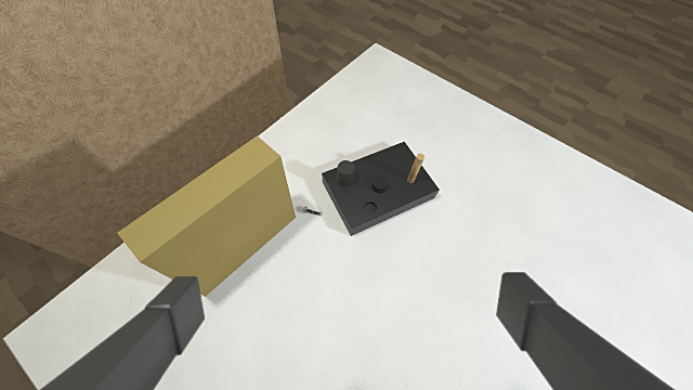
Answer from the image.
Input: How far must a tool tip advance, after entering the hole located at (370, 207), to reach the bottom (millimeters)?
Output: Around 6 mm
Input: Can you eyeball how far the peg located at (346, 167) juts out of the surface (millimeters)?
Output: Around 31 mm
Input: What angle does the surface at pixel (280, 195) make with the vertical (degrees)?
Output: Around 0 degrees
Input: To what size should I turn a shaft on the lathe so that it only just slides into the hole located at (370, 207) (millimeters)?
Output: Around 17 mm
